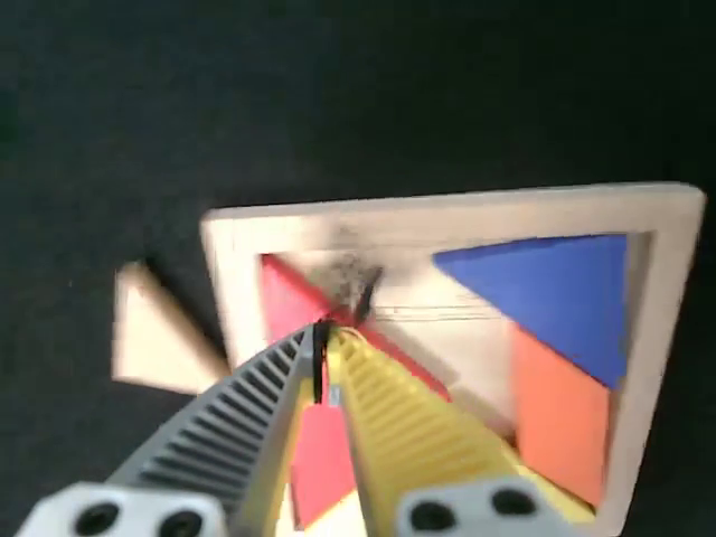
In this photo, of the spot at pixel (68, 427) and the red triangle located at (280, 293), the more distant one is the spot at pixel (68, 427).
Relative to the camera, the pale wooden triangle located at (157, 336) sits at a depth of 13 centimetres.
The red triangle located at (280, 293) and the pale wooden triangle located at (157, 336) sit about 3 centimetres from each other.
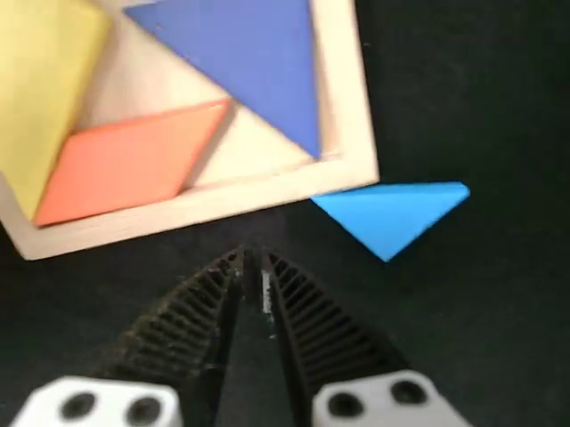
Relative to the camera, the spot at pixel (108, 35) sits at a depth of 11 centimetres.
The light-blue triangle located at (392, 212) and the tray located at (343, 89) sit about 4 centimetres from each other.
